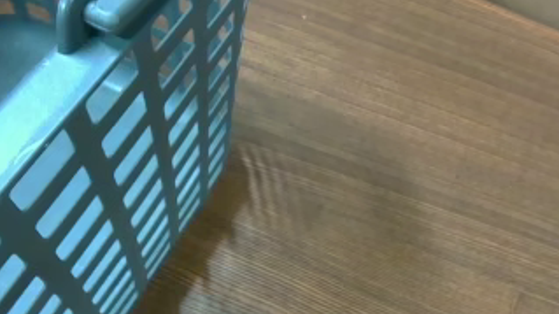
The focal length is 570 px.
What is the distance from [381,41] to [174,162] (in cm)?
29.7

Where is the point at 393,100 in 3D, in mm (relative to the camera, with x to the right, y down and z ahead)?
(100, -48, 495)

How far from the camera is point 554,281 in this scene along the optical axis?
412mm

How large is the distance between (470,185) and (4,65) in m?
0.377

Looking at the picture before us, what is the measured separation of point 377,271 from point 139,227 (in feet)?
0.633

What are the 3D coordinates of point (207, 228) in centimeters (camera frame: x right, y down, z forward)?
(-5.2, 5.4, 42.7)

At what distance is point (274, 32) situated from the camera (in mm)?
529

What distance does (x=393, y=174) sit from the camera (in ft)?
1.499

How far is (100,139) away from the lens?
0.211 meters

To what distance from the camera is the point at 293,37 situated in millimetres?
528

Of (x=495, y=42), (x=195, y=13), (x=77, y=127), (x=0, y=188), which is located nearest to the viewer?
(x=0, y=188)

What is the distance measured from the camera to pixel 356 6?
1.808 ft

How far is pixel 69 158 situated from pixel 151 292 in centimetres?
22.6

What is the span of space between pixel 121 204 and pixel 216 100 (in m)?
0.087

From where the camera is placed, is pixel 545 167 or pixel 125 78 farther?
pixel 545 167

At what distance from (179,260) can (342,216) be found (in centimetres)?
12.5

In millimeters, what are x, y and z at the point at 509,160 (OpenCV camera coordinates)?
(195, 2, 468)

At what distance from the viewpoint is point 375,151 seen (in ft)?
1.533

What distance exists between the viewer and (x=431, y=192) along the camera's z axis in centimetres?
45.0

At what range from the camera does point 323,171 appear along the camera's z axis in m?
0.457

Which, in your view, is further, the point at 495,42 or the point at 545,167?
the point at 495,42

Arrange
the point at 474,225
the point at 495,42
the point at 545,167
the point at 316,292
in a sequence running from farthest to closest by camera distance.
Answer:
the point at 495,42, the point at 545,167, the point at 474,225, the point at 316,292

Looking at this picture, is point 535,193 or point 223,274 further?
point 535,193
